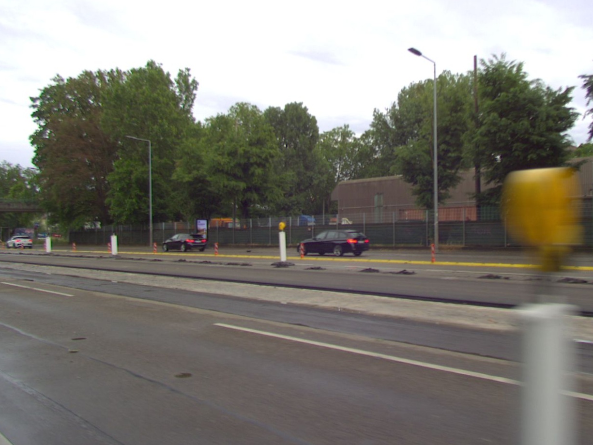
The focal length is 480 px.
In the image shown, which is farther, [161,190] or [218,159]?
[161,190]

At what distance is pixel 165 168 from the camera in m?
57.9

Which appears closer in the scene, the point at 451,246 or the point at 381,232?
the point at 451,246

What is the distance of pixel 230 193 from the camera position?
42.6 meters

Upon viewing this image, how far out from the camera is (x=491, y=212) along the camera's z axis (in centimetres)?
2866

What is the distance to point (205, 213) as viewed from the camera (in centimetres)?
4798

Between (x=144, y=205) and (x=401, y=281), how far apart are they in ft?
152

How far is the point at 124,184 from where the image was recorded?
53539 millimetres

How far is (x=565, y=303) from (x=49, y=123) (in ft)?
207

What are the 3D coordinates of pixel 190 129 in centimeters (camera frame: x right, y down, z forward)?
(-1185, -1028, 5609)

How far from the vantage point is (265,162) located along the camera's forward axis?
1585 inches

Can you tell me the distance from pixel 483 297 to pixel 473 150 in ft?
68.2

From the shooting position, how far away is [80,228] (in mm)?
69306

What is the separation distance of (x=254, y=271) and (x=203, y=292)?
140 inches

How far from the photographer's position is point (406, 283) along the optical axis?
10197mm

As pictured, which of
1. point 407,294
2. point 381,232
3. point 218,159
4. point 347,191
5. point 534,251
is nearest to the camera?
point 407,294

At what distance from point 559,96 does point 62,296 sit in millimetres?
10600

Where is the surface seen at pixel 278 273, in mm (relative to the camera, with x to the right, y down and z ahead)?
(-482, 1360, 13229)

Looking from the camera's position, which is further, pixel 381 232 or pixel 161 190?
pixel 161 190

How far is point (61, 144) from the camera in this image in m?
63.7

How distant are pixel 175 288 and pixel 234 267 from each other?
178 inches

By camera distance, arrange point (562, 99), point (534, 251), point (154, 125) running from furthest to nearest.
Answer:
point (154, 125) > point (534, 251) > point (562, 99)

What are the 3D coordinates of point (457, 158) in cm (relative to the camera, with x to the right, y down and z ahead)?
(1063, -411, 3107)
